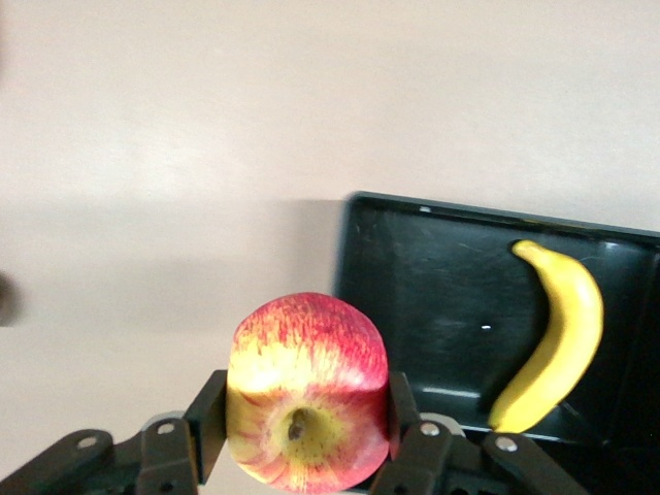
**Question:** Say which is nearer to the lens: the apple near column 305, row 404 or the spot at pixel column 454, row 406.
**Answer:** The apple near column 305, row 404

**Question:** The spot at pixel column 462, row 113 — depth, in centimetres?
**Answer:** About 36.5 cm

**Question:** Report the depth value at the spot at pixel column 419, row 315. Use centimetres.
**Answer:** About 39.6 cm

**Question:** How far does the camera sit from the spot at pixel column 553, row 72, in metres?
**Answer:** About 0.357 m

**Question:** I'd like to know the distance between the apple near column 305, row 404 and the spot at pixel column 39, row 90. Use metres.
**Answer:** About 0.411 m

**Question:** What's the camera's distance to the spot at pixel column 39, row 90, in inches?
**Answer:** About 14.6 in

